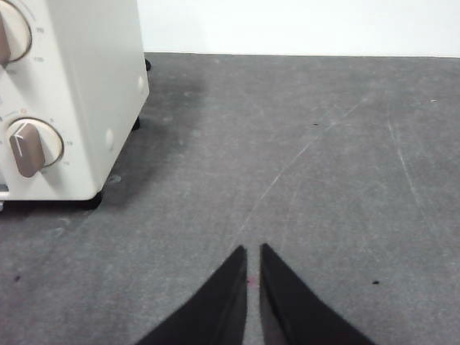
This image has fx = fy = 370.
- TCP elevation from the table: 4.6 inches.
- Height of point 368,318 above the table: 0.0 inches.
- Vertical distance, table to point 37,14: 6.4 inches.
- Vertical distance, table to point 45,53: 5.5 inches.
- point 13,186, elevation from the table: 1.6 inches.
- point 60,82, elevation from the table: 4.8 inches.
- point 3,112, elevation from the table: 4.0 inches.
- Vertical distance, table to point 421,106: 0.0 inches.
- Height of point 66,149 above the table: 2.9 inches.
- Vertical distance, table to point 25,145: 3.4 inches.
